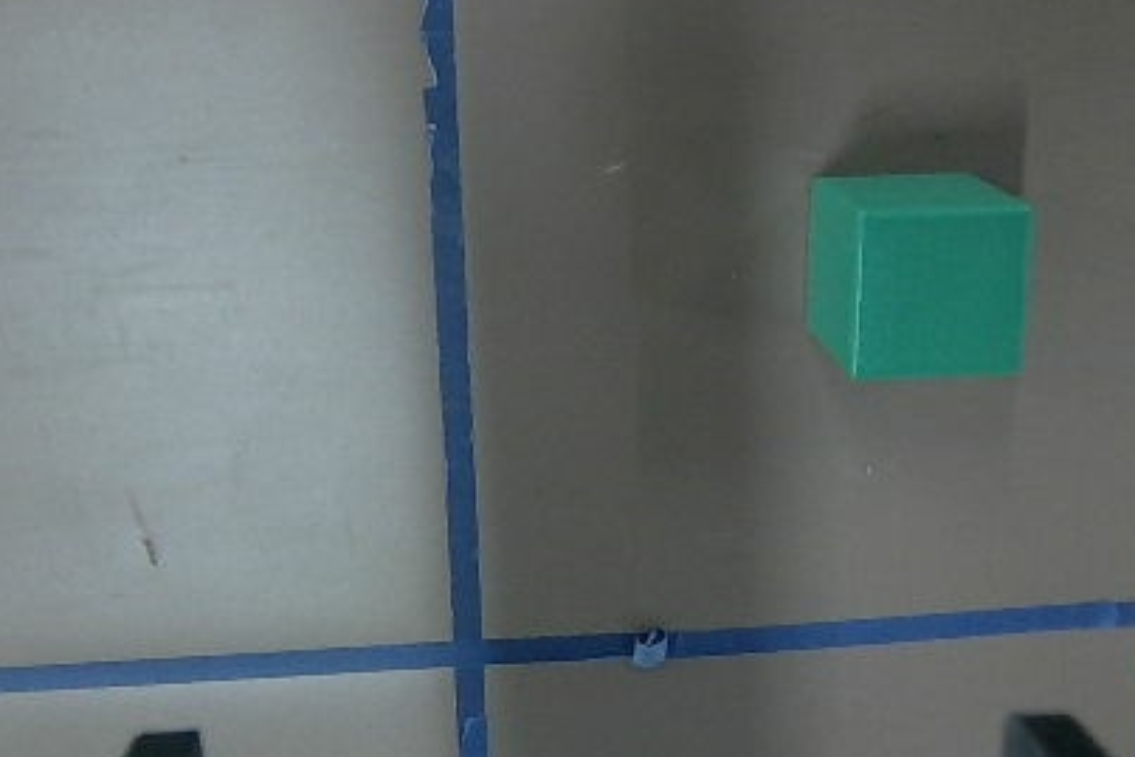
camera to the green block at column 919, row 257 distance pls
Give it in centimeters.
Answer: 36.8cm
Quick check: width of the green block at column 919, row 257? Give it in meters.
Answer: 0.063m
